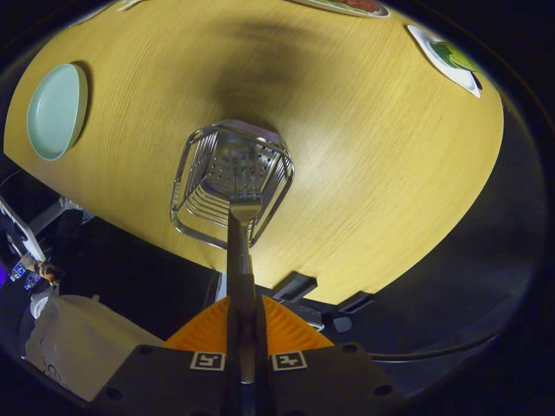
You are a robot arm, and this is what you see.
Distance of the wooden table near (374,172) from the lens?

222 mm.

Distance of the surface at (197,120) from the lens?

194 mm.

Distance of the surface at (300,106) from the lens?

184 mm.

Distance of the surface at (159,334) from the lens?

223 mm.

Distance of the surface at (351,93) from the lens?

174 mm.

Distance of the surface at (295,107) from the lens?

185 mm.

